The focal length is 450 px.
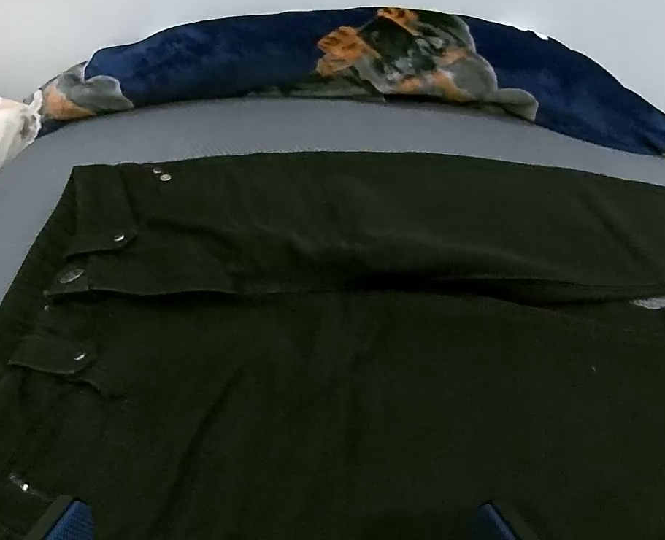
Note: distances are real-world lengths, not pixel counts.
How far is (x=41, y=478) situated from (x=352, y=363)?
0.188m

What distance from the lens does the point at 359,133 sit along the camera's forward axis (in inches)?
19.24

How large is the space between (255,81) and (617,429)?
55.2 cm

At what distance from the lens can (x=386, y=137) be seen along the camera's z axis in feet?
1.592

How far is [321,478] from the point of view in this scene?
198 millimetres

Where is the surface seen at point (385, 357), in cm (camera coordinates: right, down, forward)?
(3.1, 5.0, 25.4)

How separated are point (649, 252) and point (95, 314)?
0.483m

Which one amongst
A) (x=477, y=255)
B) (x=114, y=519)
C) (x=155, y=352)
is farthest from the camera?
(x=477, y=255)

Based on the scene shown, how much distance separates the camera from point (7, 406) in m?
0.213

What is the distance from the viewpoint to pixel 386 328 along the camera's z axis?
0.270 meters

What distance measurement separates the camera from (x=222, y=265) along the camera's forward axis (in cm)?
30.4

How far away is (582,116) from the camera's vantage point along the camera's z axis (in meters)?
0.537

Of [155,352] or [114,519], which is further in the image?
[155,352]

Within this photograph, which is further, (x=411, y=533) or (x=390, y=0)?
(x=390, y=0)

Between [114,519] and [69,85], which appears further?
[69,85]

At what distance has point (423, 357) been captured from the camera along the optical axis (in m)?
0.255

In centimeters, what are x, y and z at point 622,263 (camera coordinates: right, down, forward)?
(26.0, -1.9, 34.4)

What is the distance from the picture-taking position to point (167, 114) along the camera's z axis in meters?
0.550

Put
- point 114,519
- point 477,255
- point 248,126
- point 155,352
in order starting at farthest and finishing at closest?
point 248,126, point 477,255, point 155,352, point 114,519

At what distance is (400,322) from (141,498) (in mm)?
180

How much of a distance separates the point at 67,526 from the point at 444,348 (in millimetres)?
224

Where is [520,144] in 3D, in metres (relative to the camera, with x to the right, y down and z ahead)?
(0.229, -0.161, 0.504)

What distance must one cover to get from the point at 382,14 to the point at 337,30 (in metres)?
0.067
